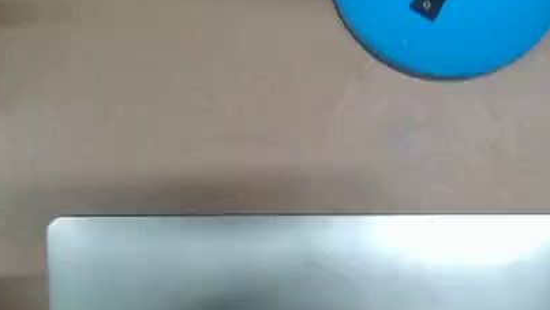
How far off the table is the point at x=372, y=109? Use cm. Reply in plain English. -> The point at x=372, y=109 is 0.0cm above the table.
